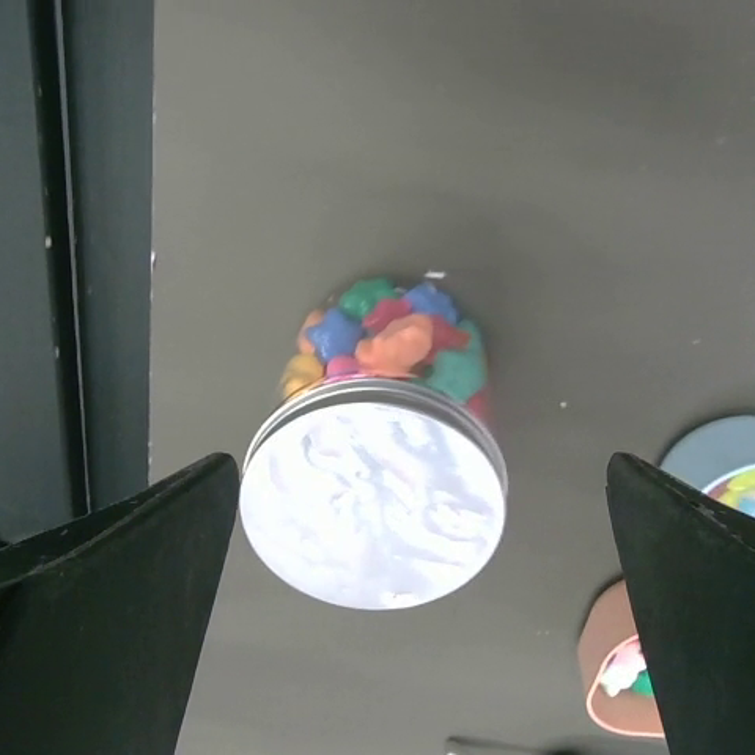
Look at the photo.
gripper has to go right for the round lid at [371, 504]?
no
